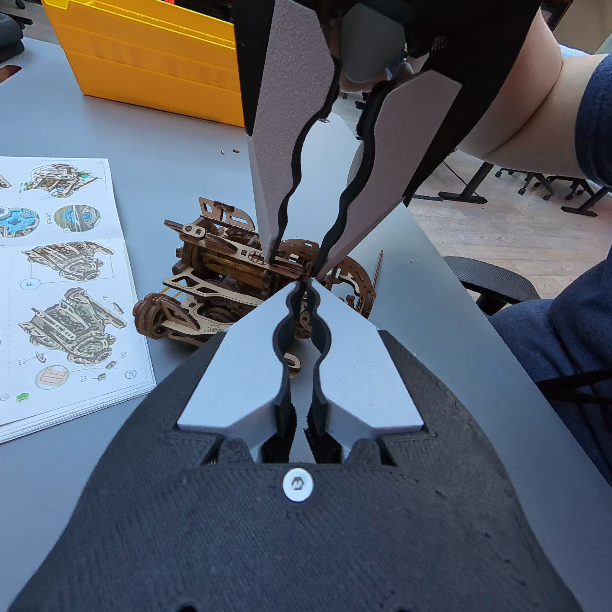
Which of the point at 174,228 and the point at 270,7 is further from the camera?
the point at 174,228

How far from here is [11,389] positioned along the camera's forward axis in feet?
0.485

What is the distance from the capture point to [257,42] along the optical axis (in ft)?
0.283

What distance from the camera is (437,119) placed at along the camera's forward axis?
0.098m

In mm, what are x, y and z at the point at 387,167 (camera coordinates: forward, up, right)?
(109, 58, 34)

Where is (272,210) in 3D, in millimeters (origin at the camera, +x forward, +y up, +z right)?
(122, 45, -16)

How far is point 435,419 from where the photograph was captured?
66 mm

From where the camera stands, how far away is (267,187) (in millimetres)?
116

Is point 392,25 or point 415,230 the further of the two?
point 415,230

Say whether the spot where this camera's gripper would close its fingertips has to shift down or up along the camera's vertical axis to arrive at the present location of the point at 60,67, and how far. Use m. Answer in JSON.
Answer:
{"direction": "up", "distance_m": 0.383}

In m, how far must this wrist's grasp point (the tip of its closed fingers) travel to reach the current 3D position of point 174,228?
0.087

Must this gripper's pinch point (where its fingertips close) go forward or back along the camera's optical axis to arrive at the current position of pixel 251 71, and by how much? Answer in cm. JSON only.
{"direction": "back", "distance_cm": 6.2}

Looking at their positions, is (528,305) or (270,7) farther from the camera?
(528,305)

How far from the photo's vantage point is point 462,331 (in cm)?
27.8

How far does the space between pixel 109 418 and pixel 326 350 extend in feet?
0.493

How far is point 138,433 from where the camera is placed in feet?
0.207

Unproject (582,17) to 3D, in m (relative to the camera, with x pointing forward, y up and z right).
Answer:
(3.993, 4.493, 4.300)

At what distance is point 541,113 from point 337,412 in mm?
368

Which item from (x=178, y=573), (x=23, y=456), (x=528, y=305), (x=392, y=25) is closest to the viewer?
(x=178, y=573)

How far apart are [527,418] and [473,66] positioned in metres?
0.270

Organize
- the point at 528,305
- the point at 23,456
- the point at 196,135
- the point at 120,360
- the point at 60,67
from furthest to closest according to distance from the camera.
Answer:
the point at 60,67 > the point at 196,135 > the point at 528,305 > the point at 120,360 > the point at 23,456

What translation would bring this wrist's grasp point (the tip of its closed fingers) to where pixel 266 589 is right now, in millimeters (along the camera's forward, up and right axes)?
(-114, -57, -5)

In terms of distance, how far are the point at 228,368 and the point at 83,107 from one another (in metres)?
0.511

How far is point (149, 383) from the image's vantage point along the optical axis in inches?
6.70

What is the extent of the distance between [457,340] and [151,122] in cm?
52.0

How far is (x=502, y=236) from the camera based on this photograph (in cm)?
215.9

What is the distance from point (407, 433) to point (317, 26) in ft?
0.413
